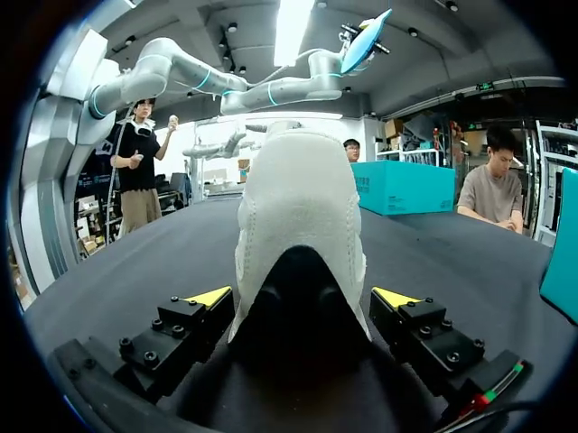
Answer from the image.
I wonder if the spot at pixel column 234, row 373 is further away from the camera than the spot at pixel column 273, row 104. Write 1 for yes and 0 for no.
0
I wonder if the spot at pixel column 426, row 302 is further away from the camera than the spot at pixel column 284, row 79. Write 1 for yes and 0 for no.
0
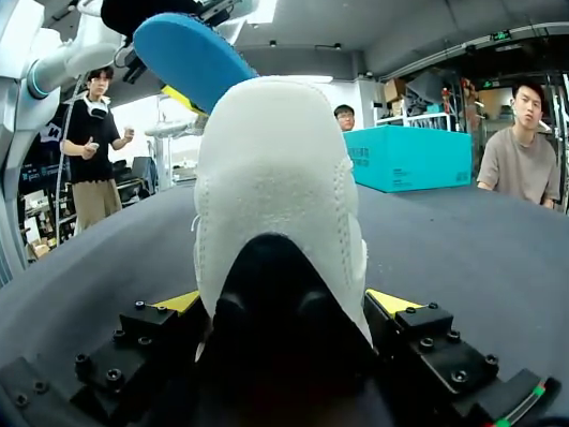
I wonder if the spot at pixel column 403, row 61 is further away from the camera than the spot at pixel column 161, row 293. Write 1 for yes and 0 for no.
1
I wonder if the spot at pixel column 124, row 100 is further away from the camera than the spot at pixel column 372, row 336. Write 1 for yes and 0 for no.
1
